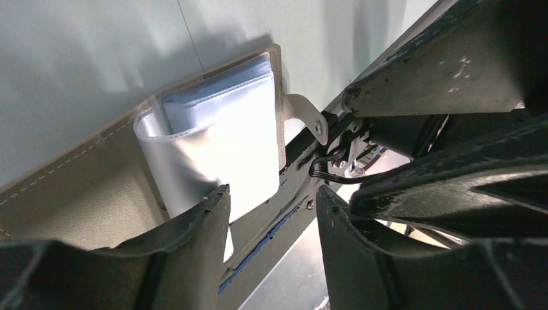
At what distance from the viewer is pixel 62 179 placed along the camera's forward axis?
0.116 metres

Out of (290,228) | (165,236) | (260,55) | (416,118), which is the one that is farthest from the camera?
(290,228)

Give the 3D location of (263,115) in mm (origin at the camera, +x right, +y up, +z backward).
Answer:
(-7, 24, -166)

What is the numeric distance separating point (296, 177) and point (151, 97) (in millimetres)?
163

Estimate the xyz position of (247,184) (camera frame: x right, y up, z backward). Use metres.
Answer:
(-0.019, -0.019, -0.181)

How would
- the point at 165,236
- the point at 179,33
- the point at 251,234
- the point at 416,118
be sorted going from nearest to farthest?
1. the point at 165,236
2. the point at 179,33
3. the point at 251,234
4. the point at 416,118

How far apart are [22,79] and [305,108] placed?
5.95 inches

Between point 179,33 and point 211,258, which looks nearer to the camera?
point 211,258

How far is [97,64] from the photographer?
0.355 feet

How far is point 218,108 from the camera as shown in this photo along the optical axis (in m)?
0.139

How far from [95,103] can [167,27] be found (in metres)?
0.045

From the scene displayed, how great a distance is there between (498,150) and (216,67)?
12.7 cm

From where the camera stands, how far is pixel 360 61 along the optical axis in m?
0.265

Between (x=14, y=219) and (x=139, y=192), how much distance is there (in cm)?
4.9

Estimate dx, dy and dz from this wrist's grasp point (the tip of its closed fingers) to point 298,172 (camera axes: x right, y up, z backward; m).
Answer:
(0.023, 0.003, -0.115)

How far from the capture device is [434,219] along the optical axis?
8.5 centimetres

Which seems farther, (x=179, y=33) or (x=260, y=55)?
(x=260, y=55)

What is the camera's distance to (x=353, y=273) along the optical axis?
7.9cm

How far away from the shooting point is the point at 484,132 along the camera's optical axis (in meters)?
0.232

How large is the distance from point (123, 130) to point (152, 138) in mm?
15

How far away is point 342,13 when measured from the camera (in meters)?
0.210

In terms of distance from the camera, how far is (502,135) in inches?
2.49

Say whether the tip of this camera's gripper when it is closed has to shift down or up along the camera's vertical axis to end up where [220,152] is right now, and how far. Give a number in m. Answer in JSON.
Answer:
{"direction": "up", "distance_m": 0.020}

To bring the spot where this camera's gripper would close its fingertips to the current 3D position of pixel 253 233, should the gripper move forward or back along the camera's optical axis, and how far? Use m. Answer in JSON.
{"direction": "forward", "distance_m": 0.101}

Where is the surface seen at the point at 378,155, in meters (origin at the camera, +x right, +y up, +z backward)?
(0.149, -0.001, -0.406)

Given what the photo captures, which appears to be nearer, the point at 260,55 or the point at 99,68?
the point at 99,68

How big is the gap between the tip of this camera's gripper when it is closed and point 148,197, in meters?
0.069
